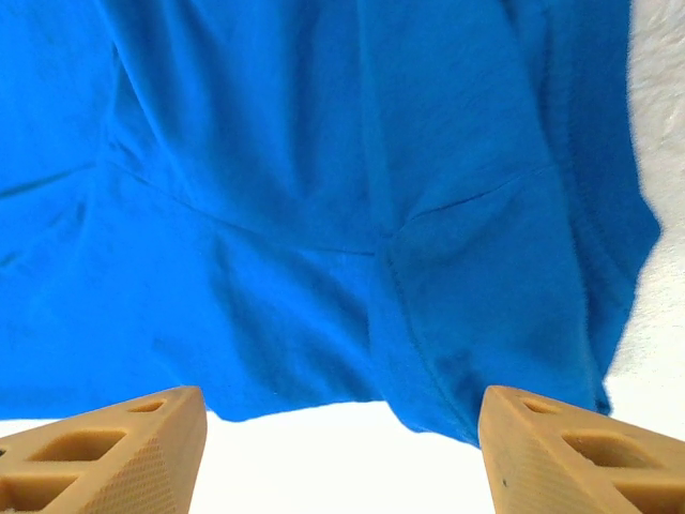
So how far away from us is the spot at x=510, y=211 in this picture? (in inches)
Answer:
It's roughly 4.8 in from the lens.
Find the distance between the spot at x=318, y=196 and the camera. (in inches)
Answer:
The camera is 6.0 in from the spot at x=318, y=196.
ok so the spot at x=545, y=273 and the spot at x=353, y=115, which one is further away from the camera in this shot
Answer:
I'd go with the spot at x=353, y=115.
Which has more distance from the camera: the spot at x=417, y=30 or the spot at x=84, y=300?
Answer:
The farther one is the spot at x=84, y=300.
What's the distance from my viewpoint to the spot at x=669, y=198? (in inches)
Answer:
The spot at x=669, y=198 sits about 4.9 in away.
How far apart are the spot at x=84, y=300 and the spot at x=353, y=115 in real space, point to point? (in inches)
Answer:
Approximately 6.3 in.
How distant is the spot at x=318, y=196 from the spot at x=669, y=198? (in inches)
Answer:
About 4.3 in.
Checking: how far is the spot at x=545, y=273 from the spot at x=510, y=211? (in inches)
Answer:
Roughly 0.8 in in a straight line.
